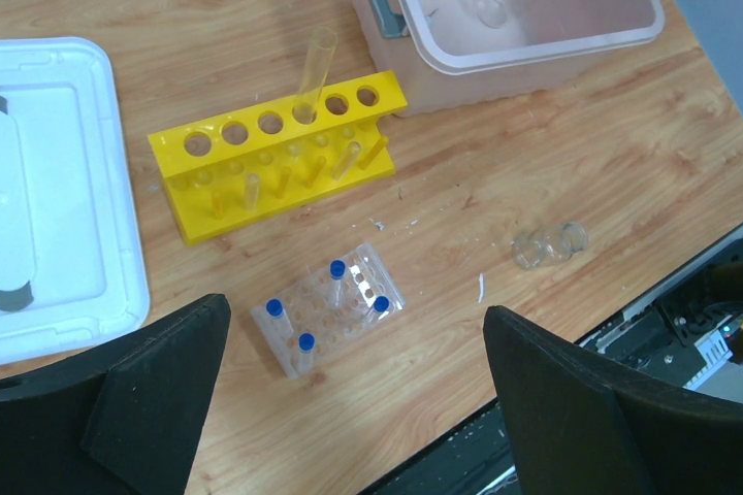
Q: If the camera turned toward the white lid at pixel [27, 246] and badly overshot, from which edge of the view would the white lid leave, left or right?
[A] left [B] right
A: B
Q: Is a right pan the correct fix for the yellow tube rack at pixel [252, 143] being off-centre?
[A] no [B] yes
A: A
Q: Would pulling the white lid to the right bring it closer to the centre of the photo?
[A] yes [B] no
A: A
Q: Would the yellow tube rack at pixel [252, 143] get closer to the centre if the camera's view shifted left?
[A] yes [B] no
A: A
